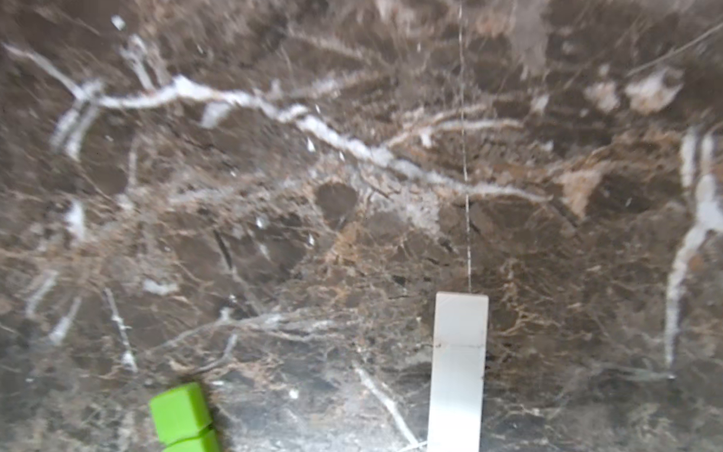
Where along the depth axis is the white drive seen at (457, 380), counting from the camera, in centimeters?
Looks like 12.8 centimeters.

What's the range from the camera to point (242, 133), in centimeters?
Roughly 16.3 centimeters from the viewpoint.

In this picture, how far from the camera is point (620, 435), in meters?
0.120 meters, roughly.

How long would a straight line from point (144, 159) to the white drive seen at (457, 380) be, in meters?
About 0.148 meters.

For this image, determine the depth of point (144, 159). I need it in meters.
It's roughly 0.174 meters from the lens.

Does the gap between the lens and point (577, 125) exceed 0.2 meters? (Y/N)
N

